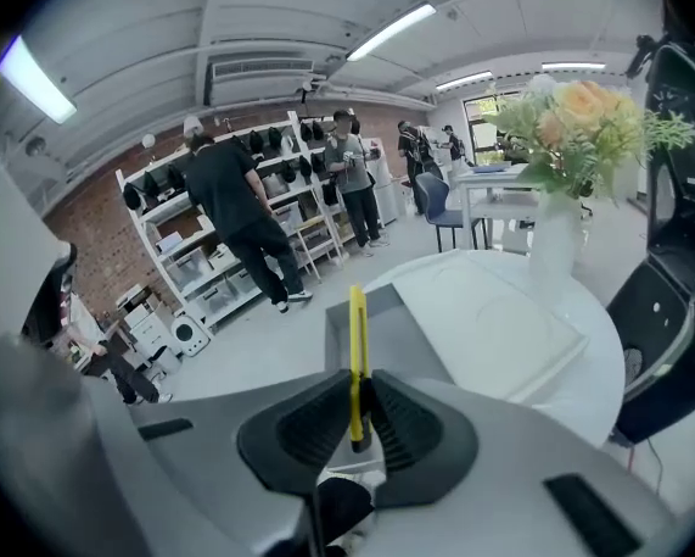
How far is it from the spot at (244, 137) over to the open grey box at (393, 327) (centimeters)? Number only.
239.5
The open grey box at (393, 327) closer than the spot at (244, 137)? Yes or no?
yes
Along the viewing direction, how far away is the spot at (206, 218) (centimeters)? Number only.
161.9
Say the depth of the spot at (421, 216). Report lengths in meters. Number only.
3.027
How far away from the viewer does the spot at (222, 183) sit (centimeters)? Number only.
107.7
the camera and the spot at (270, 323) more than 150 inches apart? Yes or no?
no
